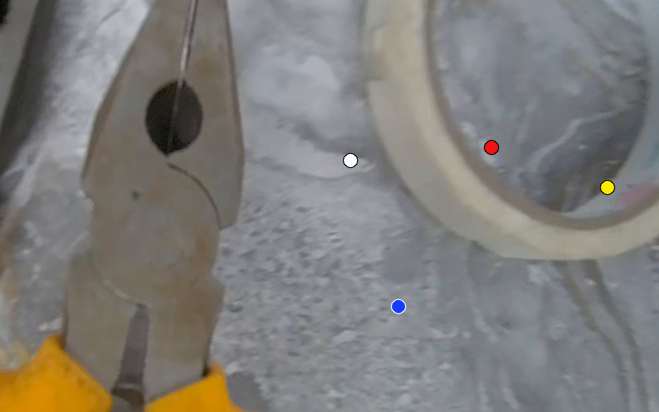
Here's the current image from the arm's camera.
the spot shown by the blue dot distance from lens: 5 inches
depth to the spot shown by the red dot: 6 inches
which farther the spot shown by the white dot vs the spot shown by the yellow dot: The spot shown by the yellow dot
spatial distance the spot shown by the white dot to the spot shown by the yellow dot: 3 inches
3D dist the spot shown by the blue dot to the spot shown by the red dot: 2 inches
